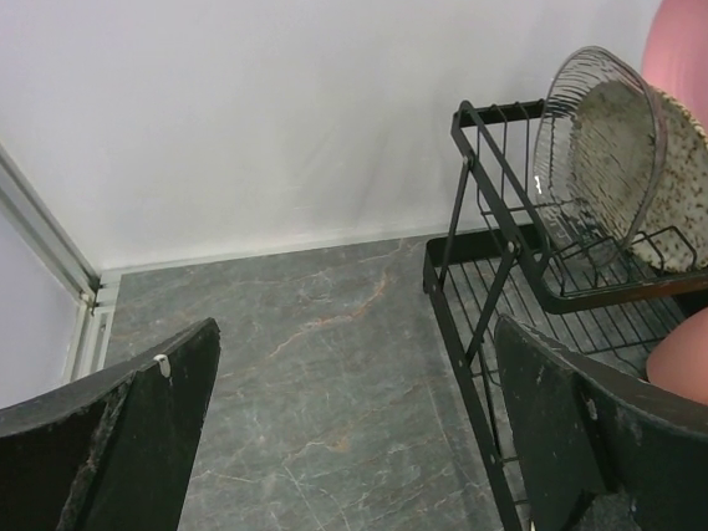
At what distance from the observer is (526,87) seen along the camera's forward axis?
0.55 metres

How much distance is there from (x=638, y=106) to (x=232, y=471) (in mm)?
462

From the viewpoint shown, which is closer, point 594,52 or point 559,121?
point 594,52

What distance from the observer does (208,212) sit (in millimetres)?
618

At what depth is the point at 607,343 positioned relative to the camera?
535mm

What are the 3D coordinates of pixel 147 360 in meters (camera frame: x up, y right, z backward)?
(-0.021, -0.045, -0.107)

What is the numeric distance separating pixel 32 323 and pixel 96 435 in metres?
0.58

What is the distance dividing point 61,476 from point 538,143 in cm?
42.3

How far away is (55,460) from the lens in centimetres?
7.1

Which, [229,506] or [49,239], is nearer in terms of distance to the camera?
[229,506]

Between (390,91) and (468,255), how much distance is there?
21.6cm

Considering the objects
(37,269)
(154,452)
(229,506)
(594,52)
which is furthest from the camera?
(37,269)

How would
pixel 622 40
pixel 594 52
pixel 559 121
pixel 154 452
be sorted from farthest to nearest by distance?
pixel 622 40 > pixel 559 121 > pixel 594 52 > pixel 154 452

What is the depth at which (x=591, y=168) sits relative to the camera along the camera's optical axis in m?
0.36

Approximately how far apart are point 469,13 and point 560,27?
10.2 cm

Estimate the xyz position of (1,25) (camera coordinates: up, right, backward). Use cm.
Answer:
(21.0, -30.7, -42.8)

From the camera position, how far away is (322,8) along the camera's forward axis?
1.486 feet

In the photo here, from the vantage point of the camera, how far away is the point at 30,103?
48.3cm

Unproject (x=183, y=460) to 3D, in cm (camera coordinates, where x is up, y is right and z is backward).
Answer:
(-4.8, -4.2, -12.0)

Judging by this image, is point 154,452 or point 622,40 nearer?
point 154,452

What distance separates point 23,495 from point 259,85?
49.1 centimetres

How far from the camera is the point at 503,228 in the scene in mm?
346

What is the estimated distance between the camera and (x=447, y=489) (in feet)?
1.51
